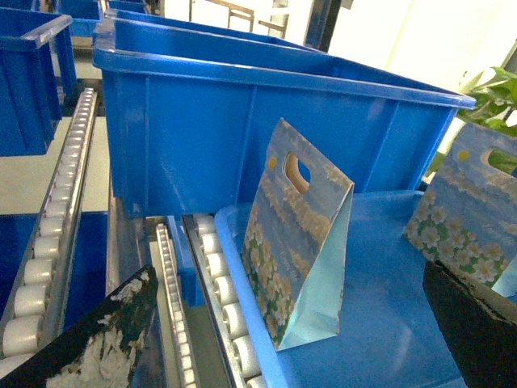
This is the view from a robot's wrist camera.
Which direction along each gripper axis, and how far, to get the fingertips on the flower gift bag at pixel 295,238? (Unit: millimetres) Go 14 mm right, 77 mm down and 118 mm forward.
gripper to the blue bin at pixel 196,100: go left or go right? Left, that's it.
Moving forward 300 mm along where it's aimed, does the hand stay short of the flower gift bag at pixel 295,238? No.
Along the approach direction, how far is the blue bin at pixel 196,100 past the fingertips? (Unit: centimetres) Roughly 23.4 cm ahead of the tips.
